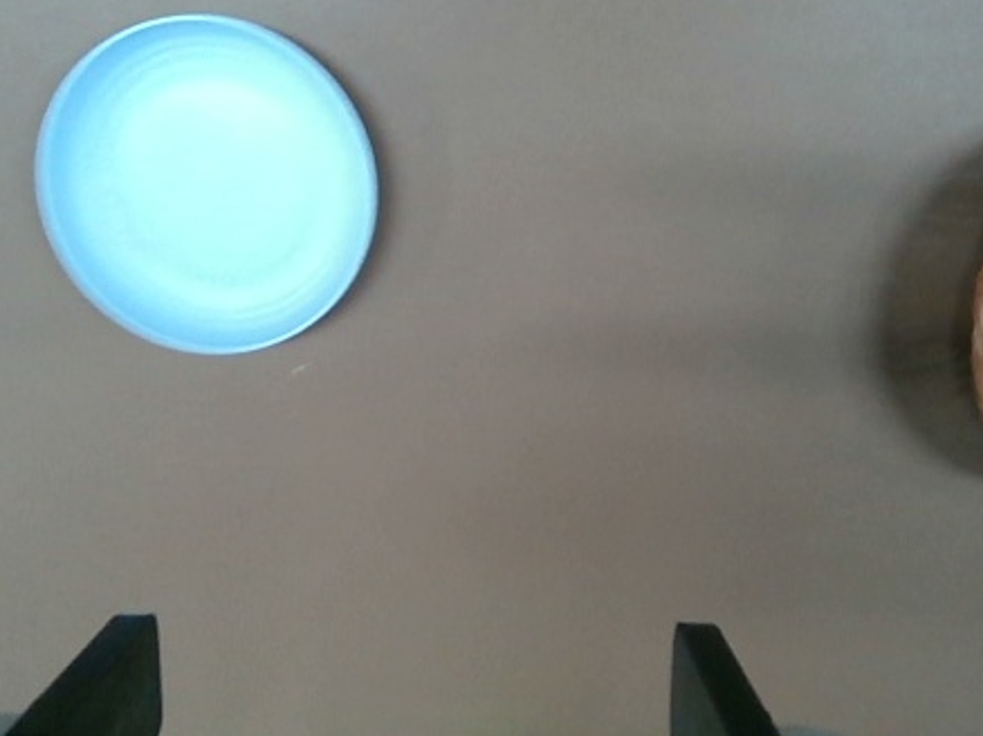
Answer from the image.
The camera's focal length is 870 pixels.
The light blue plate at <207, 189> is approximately 8.0 in in width.
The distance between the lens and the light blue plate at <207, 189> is 20.9 in.
